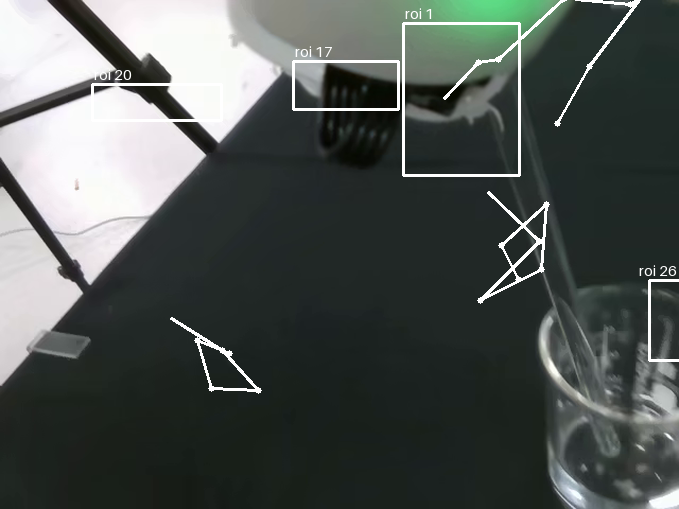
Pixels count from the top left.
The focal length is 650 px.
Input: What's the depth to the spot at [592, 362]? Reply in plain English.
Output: 0.292 m from the camera.
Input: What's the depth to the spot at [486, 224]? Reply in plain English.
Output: About 0.467 m.
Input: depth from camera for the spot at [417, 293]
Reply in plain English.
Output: Around 0.428 m.
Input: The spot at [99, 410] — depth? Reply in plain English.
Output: It's roughly 0.411 m from the lens.
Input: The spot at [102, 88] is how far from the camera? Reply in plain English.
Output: 0.612 m or so.
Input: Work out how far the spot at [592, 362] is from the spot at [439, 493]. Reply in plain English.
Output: About 0.100 m, straight-line.
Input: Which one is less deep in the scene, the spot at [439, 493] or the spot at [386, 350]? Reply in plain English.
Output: It looks like the spot at [439, 493] is nearer.
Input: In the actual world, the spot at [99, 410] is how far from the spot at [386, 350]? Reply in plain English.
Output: It's about 0.184 m.
